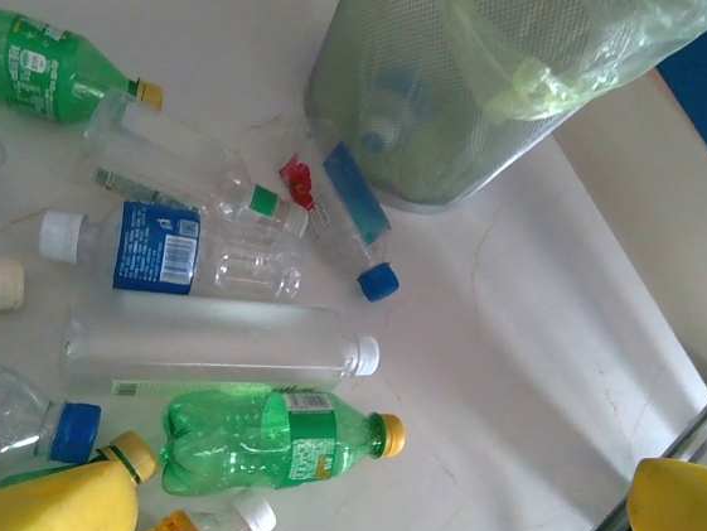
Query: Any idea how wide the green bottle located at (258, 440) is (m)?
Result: 0.056 metres
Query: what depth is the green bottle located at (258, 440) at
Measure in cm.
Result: 29.3 centimetres
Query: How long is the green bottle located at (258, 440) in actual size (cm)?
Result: 15.9 centimetres
